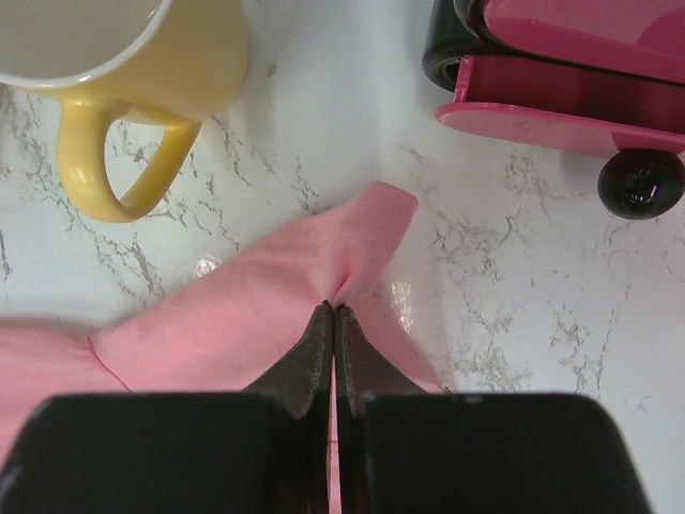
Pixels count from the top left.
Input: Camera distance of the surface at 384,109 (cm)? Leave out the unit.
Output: 20.7
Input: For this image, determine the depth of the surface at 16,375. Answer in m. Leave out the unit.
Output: 0.220
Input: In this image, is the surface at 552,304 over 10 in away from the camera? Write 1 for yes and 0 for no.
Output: 0
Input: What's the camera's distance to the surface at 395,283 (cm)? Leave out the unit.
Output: 21.8
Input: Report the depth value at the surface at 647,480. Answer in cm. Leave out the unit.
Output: 22.7
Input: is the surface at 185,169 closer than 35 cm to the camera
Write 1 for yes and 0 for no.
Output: 1
